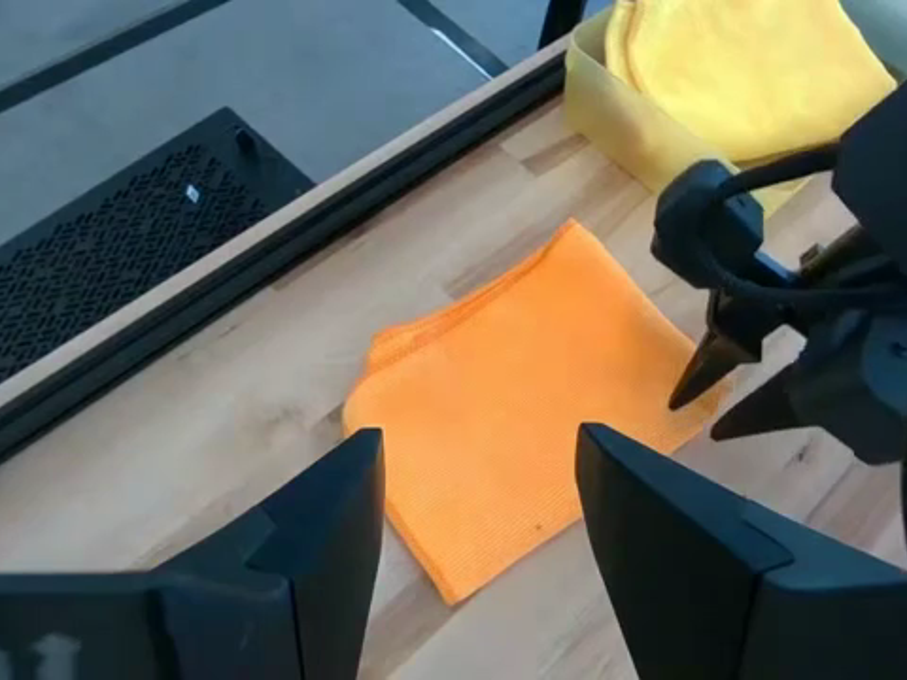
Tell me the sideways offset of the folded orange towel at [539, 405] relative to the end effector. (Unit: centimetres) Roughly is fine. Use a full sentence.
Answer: Compared with the fingertips, the folded orange towel at [539, 405] sits off to the side by 6 cm to the right.
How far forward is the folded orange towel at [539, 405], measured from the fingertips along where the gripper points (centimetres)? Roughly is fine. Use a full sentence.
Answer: Ignoring sideways offset, the folded orange towel at [539, 405] is ahead of the fingertips along the gripper's axis by 24 cm.
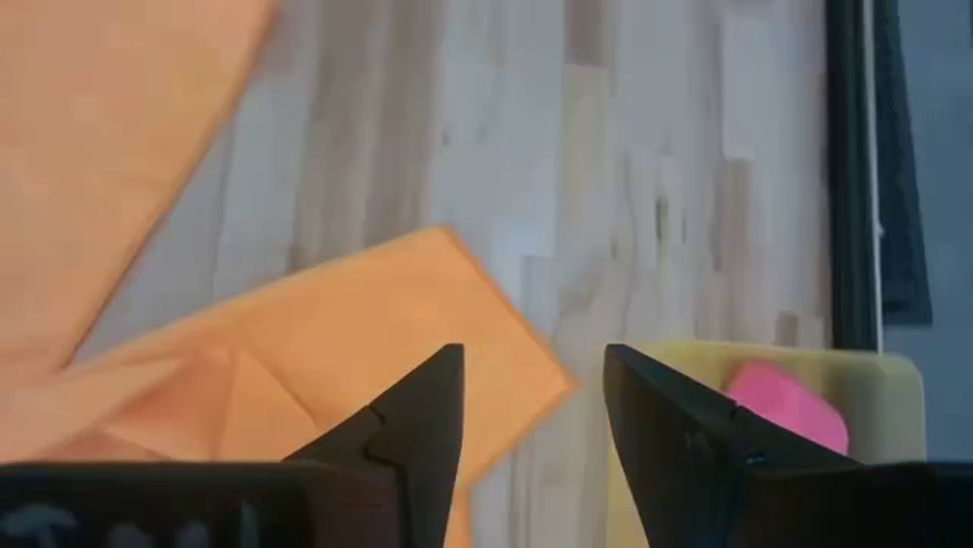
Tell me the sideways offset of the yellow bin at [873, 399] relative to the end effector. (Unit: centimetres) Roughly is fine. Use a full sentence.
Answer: Compared with the fingertips, the yellow bin at [873, 399] sits off to the side by 25 cm to the right.
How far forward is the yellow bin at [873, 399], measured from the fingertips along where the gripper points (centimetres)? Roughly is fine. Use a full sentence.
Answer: Ignoring sideways offset, the yellow bin at [873, 399] is ahead of the fingertips along the gripper's axis by 19 cm.
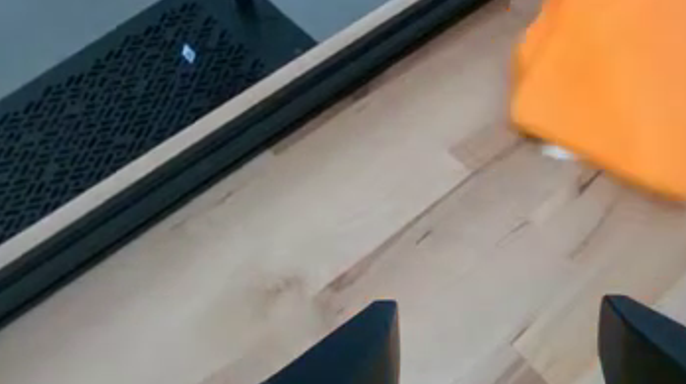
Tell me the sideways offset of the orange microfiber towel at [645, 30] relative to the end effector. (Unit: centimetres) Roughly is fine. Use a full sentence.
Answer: Compared with the fingertips, the orange microfiber towel at [645, 30] sits off to the side by 11 cm to the right.
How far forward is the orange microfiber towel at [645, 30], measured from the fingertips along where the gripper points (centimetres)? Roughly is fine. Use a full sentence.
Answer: Ignoring sideways offset, the orange microfiber towel at [645, 30] is ahead of the fingertips along the gripper's axis by 31 cm.
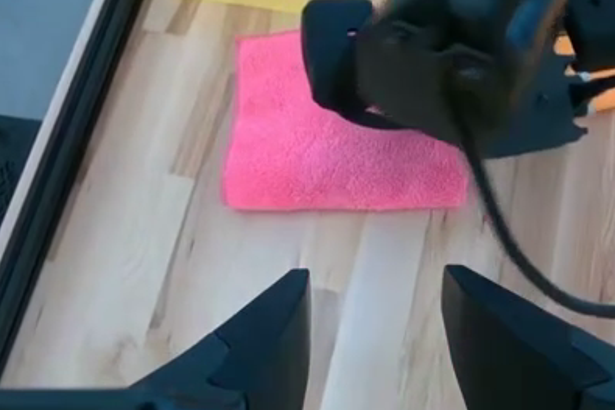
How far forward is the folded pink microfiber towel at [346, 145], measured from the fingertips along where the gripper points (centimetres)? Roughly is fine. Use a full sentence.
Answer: Ignoring sideways offset, the folded pink microfiber towel at [346, 145] is ahead of the fingertips along the gripper's axis by 27 cm.
